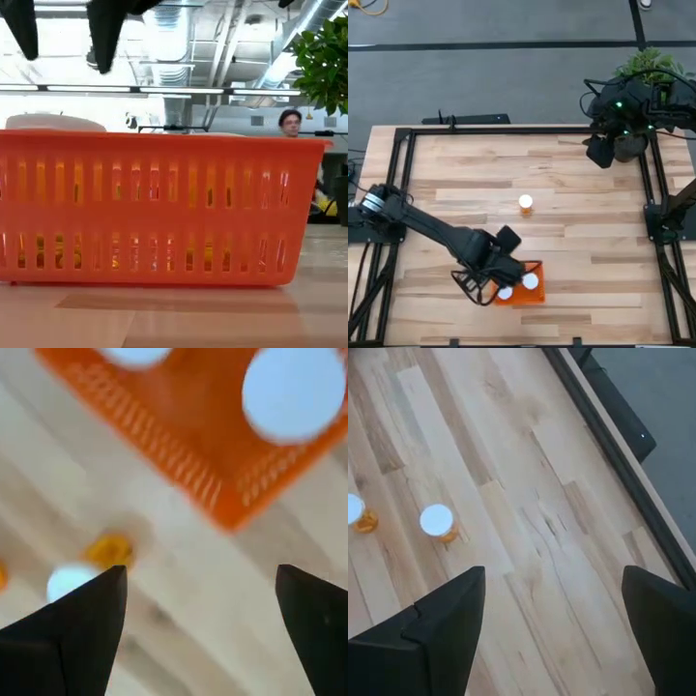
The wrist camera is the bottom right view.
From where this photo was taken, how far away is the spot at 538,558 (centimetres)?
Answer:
Close to 48.8 centimetres.
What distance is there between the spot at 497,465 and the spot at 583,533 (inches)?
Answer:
About 7.2 inches, straight-line.
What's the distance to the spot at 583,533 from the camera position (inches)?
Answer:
19.8 inches from the camera.
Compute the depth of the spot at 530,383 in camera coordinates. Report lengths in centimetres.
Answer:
I'd say 57.7 centimetres.
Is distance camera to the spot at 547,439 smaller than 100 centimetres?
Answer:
yep
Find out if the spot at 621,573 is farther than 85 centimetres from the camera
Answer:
nope
